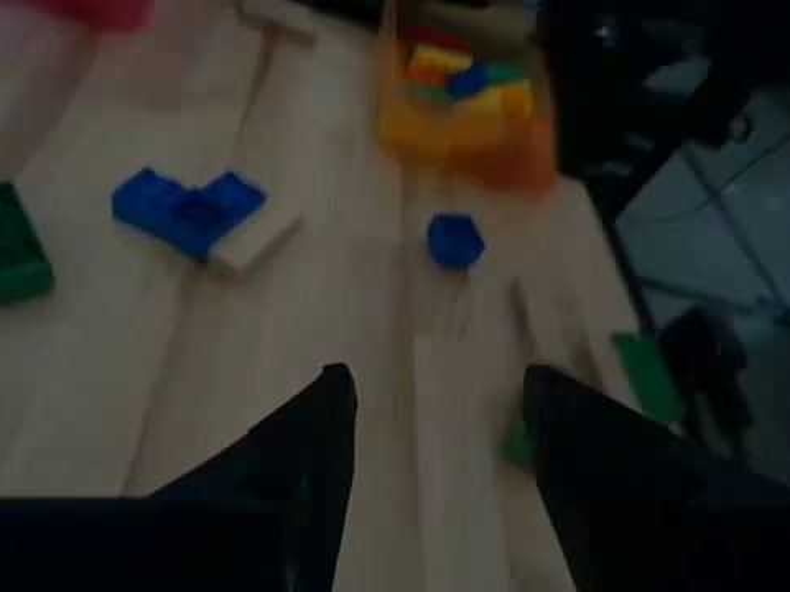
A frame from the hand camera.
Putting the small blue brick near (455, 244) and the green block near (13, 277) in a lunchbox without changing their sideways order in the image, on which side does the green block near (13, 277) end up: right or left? Left.
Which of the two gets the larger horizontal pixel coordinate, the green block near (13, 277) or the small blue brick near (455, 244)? The small blue brick.
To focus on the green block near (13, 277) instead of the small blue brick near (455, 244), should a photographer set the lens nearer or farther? Nearer.
